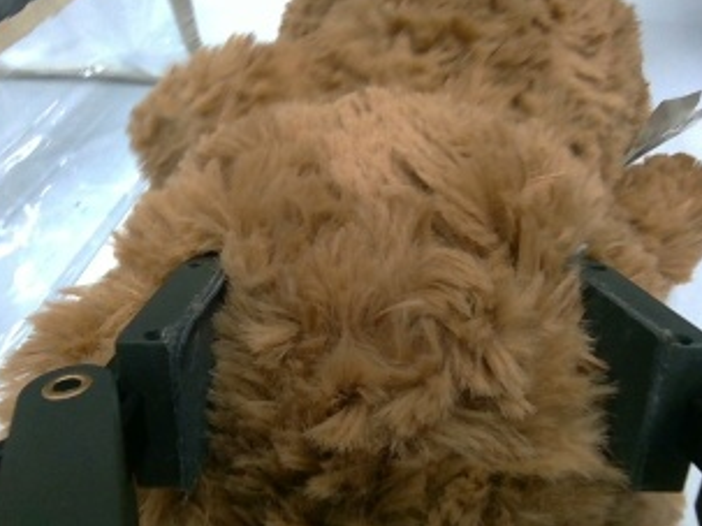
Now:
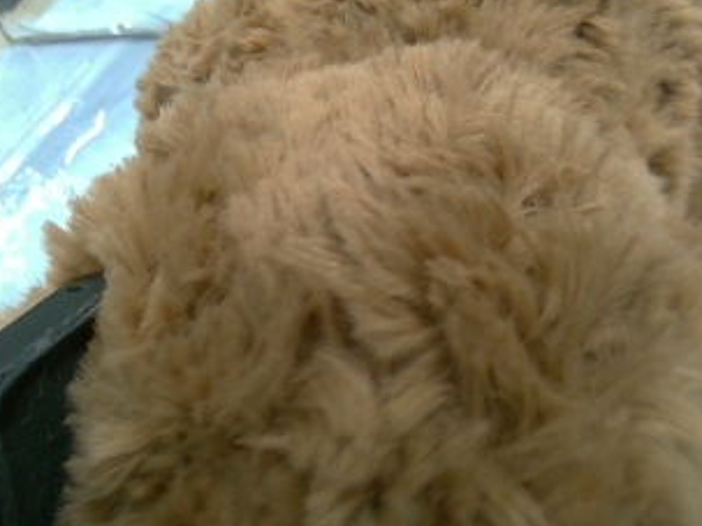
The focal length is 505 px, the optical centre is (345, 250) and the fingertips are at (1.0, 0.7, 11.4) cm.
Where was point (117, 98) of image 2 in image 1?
[85, 137]
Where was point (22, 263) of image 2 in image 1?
out of view
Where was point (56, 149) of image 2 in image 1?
[21, 185]
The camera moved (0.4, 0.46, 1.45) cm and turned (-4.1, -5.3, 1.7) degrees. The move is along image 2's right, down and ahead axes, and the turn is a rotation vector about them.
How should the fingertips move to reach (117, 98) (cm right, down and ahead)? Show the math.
Match in image 1: (85, 137)
Lens distortion: small
Corrected for the turn = (85, 137) rotated by (4.1, 5.3, -1.7) degrees = (134, 111)
Parallax in x = 134 - 117 = 17 px
Pixels from centre = 134 - 345 = -211 px
Depth = (focal length * move right - pixels from centre * move ahead) / parallax = (505 * 0.4 - (-211) * 1.45) / 17 = (202 - (-305.95)) / 17 = 507.95 / 17 = 29.9 cm
Right of the camera = (x - centre x) * depth / focal length = (117 - 345) * 29.9 / 505 = -13.5 cm
Down from the camera = (y - centre y) * depth / focal length = (98 - 250) * 29.9 / 505 = -9.0 cm
From the fingertips = (right, down, depth) - fingertips = (-13.5, -9.0, 29.9) - (1.0, 0.7, 11.4) = (-14.5, -9.7, 18.5) cm
Between the fingers? no
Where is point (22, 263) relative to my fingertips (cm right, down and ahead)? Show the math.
Match in image 1: out of view, so can't triangulate
Depth: about 23.2 cm
Right of the camera: about -15.0 cm
Down from the camera: about 0.6 cm
From the fingertips = (right, down, depth) - fingertips = (-15.0, 0.6, 23.2) - (1.0, 0.7, 11.4) = (-16.0, -0.1, 11.8) cm
Between the fingers? no
